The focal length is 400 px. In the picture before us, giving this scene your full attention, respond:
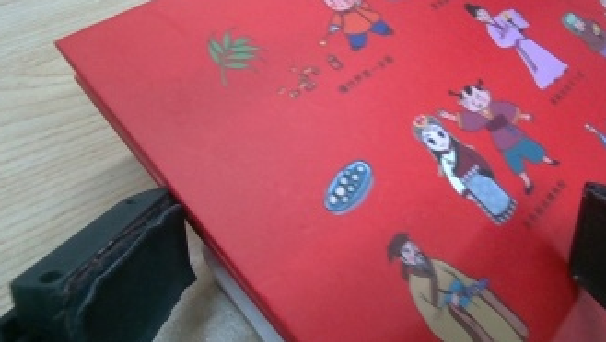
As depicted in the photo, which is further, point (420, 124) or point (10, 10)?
point (10, 10)

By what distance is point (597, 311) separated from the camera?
0.084 m

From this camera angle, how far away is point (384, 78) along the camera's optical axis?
0.342ft

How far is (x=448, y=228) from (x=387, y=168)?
19mm

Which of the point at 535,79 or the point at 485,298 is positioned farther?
the point at 535,79

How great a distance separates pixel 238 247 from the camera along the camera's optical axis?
8.0 centimetres

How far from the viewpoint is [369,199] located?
8.8 cm

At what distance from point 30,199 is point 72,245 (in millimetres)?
75

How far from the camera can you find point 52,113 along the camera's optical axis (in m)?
0.142

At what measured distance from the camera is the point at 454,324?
7.9 cm

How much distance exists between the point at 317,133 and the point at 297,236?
0.025 meters

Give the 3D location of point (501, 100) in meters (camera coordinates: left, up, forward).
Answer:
(-0.057, 0.020, 0.110)

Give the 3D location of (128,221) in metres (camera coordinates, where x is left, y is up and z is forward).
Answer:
(0.031, -0.009, 0.073)

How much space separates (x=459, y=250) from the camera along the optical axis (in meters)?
0.086

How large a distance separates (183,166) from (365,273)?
0.144 ft

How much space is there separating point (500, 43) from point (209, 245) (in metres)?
0.109

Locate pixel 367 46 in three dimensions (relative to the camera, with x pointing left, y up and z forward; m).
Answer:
(-0.018, 0.034, 0.110)

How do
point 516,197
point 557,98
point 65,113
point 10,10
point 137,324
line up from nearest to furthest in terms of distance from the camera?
point 137,324 < point 516,197 < point 557,98 < point 65,113 < point 10,10

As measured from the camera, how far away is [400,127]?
9.8cm

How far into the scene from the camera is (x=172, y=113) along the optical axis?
9.1 cm

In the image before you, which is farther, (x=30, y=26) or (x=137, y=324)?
(x=30, y=26)

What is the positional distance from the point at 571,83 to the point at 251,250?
11.5 cm

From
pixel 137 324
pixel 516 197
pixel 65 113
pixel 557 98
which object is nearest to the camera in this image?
pixel 137 324
